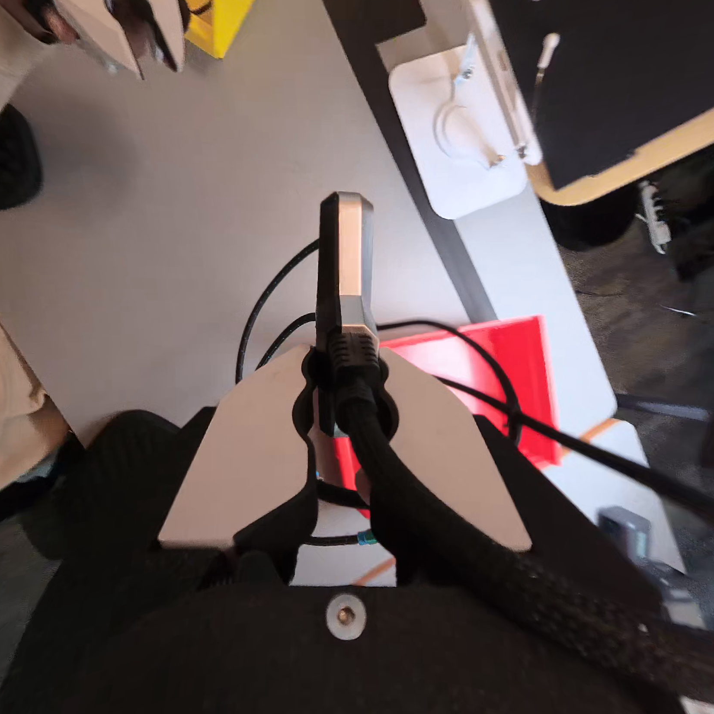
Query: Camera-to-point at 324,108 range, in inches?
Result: 19.8 inches
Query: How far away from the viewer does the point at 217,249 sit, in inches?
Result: 18.7 inches
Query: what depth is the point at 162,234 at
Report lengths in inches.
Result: 18.1 inches
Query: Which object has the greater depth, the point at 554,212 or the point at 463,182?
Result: the point at 554,212
